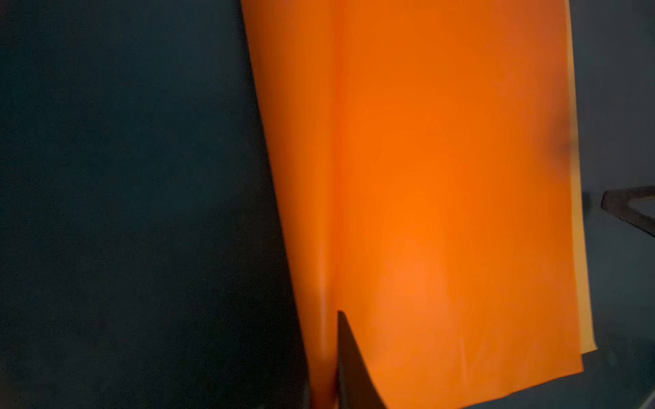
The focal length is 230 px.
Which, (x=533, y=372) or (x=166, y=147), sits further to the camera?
(x=533, y=372)

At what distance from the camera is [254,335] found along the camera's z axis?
9.5 centimetres

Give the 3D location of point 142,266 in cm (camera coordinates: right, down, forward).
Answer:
(-6.7, 2.4, 8.4)

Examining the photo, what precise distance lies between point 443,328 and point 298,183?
0.350ft

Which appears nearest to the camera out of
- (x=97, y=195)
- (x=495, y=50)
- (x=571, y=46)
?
(x=97, y=195)

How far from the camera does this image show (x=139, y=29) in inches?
3.46

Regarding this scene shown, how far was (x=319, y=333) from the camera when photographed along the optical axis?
0.074 m

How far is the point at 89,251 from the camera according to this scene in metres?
0.080

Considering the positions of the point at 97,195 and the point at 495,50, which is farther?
the point at 495,50

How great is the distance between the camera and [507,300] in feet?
0.449

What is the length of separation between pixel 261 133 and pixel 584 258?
0.773 ft

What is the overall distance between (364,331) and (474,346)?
0.225 feet

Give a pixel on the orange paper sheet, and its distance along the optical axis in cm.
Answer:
(442, 177), 12.3 cm

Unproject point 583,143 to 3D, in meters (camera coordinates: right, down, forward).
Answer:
(0.195, -0.039, 0.173)

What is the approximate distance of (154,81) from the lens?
0.088m

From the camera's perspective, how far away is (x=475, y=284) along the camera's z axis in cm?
12.9

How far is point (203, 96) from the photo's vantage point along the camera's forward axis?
9.4 centimetres

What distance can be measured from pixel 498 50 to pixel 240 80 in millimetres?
153
